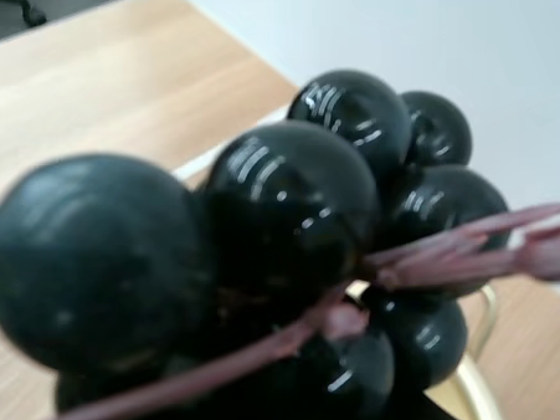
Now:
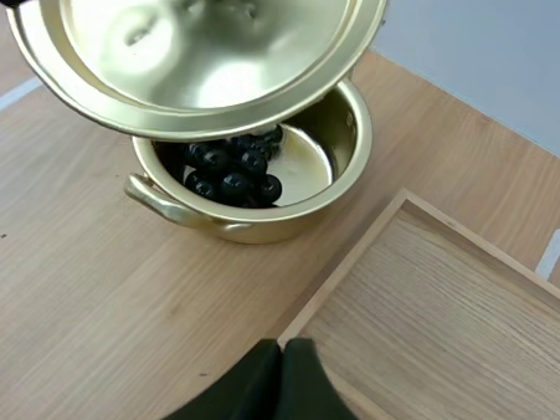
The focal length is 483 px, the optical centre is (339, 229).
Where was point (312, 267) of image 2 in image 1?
out of view
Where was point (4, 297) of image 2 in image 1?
out of view
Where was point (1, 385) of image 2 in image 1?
out of view
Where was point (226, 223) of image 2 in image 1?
out of view
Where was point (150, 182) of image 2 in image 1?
out of view
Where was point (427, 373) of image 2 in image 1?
out of view
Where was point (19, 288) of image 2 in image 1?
out of view
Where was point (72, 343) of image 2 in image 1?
out of view
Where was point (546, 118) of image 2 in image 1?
out of view
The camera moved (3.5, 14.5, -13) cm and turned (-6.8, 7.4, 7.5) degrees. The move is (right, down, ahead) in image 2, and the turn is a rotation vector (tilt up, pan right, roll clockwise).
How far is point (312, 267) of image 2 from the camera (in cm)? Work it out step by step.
Match in image 1: out of view, so can't triangulate
Depth by eye ≈ 36.1 cm
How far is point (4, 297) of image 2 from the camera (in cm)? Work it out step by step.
Match in image 1: out of view, so can't triangulate
Depth by eye ≈ 31.8 cm
